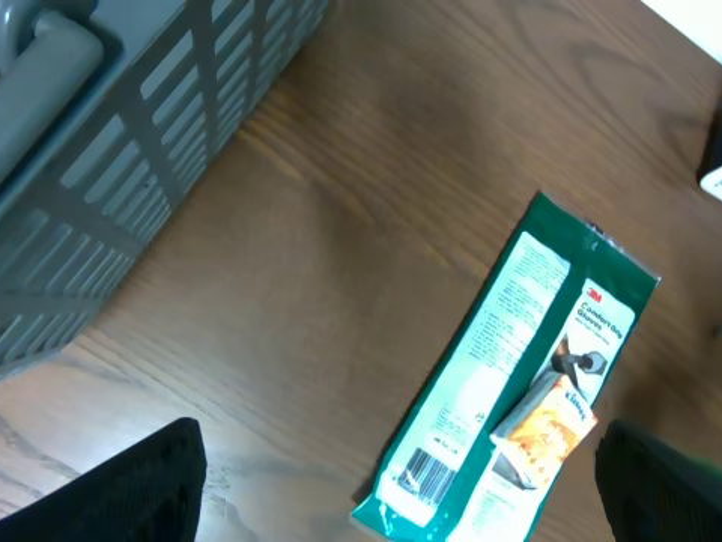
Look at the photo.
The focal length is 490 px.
Fingers open to 3.2 inches. Is the barcode narrow enough for them? Write 1 for yes and 0 for no.
=> 1
In camera-relative terms, what left/right, up/down and forward/back movement carries the barcode seen at x=427, y=475 to the position of the green packet seen at x=566, y=292? I need it in inches. No need to be exact. Use signs: + is right and up and forward.
=> [5, 5, 2]
